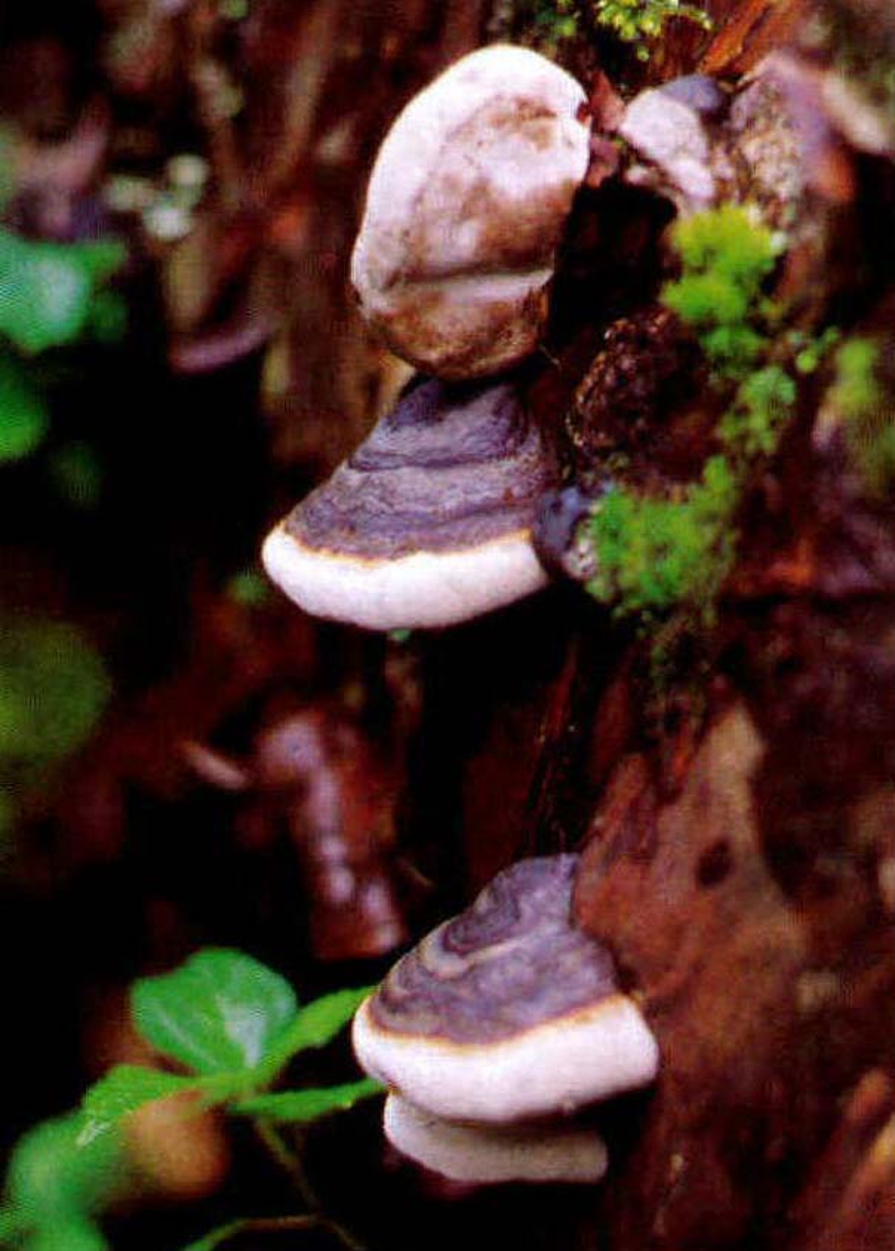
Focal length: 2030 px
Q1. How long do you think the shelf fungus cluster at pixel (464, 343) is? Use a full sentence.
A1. In the real world, the longest dimension of the shelf fungus cluster at pixel (464, 343) is about 5.1 in.

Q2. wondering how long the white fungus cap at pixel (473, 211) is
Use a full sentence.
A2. Along its longest axis, the white fungus cap at pixel (473, 211) measures 2.9 in.

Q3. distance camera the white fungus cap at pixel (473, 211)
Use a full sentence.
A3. The distance from the camera to the white fungus cap at pixel (473, 211) is 17.2 in.

